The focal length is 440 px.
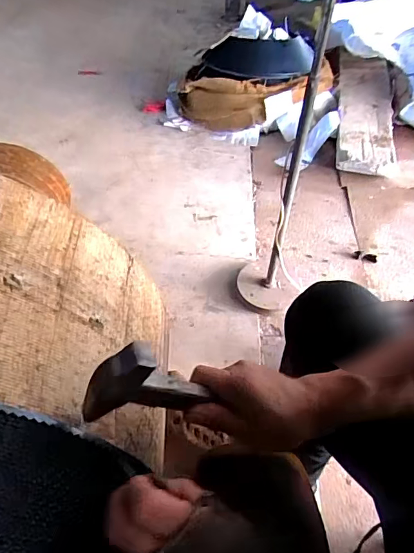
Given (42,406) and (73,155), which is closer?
(42,406)

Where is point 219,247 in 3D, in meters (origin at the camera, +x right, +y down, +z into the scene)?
(0.037, -0.085, 1.276)

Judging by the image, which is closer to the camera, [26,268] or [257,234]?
[26,268]

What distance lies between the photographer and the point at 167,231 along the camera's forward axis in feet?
4.375

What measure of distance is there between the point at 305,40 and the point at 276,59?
0.207m

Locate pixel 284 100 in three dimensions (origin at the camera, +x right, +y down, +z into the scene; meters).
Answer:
(0.270, -0.612, 1.540)

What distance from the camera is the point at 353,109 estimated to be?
1.551 metres

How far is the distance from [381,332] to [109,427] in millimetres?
412

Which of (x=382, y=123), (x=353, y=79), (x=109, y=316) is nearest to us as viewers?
(x=109, y=316)

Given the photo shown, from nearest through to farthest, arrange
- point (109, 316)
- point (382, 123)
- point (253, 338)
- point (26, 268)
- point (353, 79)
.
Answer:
point (26, 268) < point (109, 316) < point (253, 338) < point (382, 123) < point (353, 79)

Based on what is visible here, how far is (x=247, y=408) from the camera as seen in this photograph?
0.393m

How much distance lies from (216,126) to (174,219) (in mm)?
481

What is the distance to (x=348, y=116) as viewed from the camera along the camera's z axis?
1.523m

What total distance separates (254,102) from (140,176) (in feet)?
1.556

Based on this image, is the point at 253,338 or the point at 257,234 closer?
the point at 253,338

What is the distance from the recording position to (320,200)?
1.394m

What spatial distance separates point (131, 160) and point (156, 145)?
0.120 meters

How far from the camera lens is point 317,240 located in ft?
4.236

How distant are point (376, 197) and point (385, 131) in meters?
0.259

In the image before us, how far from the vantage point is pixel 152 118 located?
1.721m

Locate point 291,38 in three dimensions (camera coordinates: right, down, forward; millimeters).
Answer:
(320, -895, 1665)

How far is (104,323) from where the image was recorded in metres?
0.439

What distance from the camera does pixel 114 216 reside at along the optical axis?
1.376 metres
